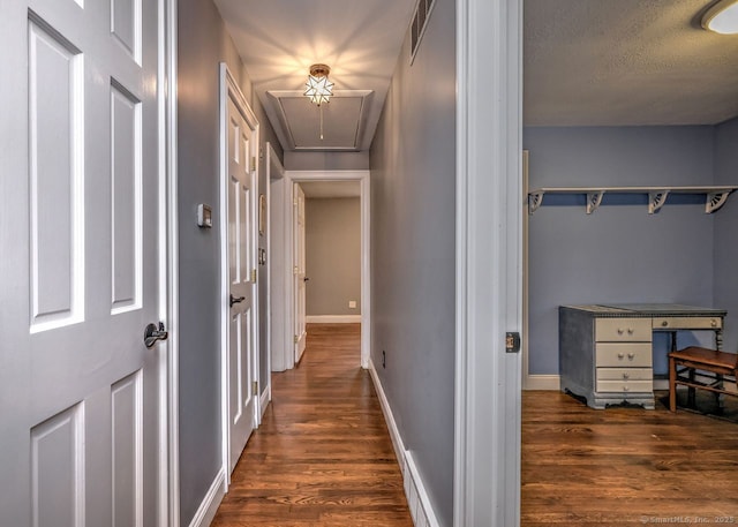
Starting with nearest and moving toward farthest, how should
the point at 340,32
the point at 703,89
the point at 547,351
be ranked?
the point at 340,32 < the point at 703,89 < the point at 547,351

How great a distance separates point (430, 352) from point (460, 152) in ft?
2.66

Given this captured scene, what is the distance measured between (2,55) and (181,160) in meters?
0.78

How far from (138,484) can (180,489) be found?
0.32 metres

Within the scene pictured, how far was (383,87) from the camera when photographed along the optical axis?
262 cm

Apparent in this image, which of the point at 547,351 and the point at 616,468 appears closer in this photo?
the point at 616,468

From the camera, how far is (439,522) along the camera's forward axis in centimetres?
135

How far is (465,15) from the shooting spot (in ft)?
3.47

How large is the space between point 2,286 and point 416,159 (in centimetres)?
154

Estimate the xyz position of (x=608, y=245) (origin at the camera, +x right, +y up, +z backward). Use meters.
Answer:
(2.09, 0.16, -3.32)

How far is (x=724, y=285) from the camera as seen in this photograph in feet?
10.5

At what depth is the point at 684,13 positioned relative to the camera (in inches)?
72.6

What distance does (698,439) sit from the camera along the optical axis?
2.42 meters

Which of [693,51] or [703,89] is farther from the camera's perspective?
[703,89]

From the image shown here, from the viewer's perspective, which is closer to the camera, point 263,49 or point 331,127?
point 263,49

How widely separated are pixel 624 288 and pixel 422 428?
2.66 meters

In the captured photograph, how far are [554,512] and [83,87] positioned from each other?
229cm

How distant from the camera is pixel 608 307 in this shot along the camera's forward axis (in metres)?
3.17

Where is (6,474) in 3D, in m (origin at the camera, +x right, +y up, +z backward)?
(-0.60, -0.35, -0.63)

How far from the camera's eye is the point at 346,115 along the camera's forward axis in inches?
119

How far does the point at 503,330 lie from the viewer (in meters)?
1.04

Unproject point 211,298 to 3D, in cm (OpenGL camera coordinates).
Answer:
(-72, -16, -174)

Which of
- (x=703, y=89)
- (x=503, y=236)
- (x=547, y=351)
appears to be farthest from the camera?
(x=547, y=351)
